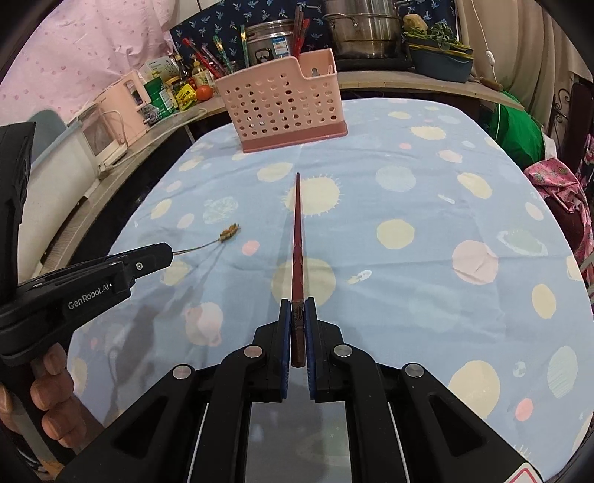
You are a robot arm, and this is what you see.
Estimate the distance from the camera to pixel 240,87. Use centimeters. Leave out the unit.
27.8
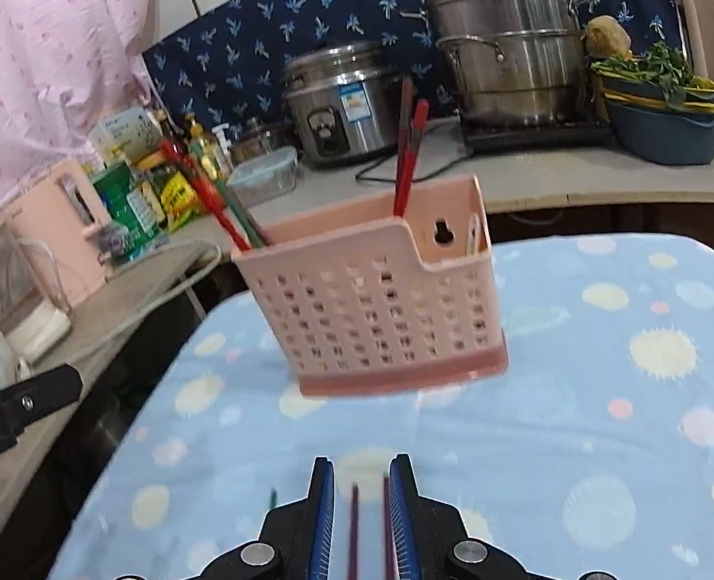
Estimate the distance from the camera to pixel 241,529. Use centimeters. Leave out the unit.
27.0
